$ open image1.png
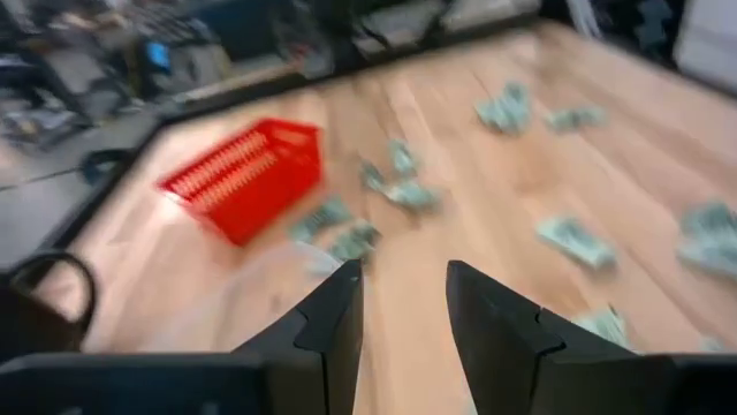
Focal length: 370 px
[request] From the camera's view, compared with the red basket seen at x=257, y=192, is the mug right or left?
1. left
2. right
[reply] 1
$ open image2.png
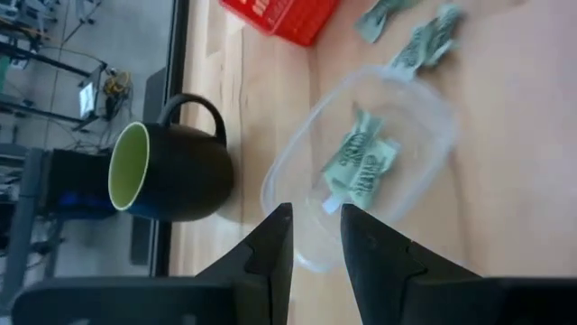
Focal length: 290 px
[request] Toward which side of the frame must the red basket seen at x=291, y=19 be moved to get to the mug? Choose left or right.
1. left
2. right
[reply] 1
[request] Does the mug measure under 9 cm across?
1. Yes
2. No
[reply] 2
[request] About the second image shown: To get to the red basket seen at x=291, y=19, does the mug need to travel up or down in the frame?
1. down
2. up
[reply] 2
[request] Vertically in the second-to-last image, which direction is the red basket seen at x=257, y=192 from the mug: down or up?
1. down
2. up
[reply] 2
